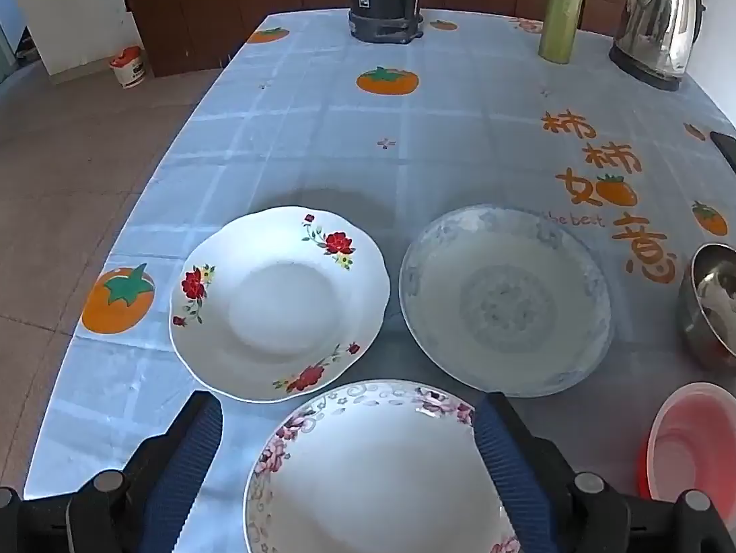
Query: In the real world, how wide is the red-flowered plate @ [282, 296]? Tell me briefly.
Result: The estimated width of the red-flowered plate @ [282, 296] is 0.176 m.
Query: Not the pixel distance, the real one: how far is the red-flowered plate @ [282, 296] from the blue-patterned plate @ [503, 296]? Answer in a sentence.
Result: The segment joining the red-flowered plate @ [282, 296] and the blue-patterned plate @ [503, 296] has a length of 0.184 m.
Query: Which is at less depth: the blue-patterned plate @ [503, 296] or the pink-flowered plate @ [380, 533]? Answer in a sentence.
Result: Of the blue-patterned plate @ [503, 296] and the pink-flowered plate @ [380, 533], the one in front from the camera's view is the pink-flowered plate.
